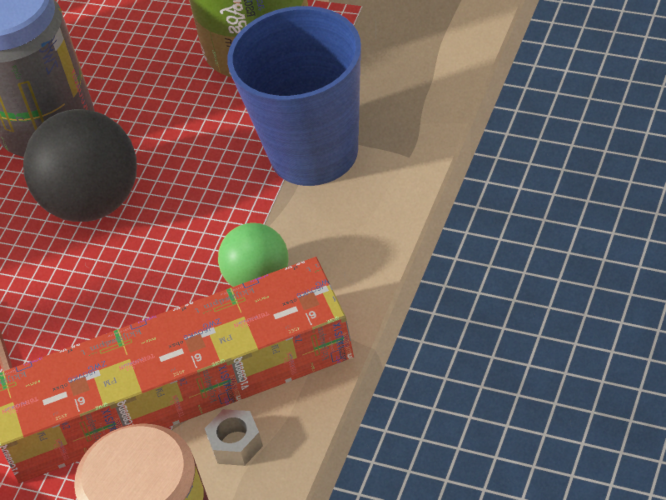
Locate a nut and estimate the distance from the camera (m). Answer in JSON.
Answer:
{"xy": [229, 426], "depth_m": 0.873}

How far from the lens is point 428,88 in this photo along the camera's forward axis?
3.369 ft

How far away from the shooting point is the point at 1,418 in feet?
2.811

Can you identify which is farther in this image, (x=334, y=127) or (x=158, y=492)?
(x=334, y=127)

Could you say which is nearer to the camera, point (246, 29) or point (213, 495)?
point (213, 495)

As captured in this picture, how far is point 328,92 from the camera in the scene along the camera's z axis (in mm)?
918

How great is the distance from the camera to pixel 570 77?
2065 millimetres

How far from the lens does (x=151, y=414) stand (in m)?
0.872

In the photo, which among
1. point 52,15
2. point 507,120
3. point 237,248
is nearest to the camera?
point 237,248

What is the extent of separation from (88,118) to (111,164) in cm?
3.1

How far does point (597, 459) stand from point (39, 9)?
939mm

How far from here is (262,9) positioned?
100.2cm

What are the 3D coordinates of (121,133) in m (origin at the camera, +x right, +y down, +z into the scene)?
(-0.124, -0.068, 0.964)

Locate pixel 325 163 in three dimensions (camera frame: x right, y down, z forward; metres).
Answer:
(-0.004, -0.051, 0.970)

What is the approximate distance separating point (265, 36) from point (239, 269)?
14.8 cm

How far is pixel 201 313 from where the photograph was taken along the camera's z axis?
2.904 ft

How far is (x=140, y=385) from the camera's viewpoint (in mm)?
859

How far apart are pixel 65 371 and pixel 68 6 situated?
34.3 centimetres
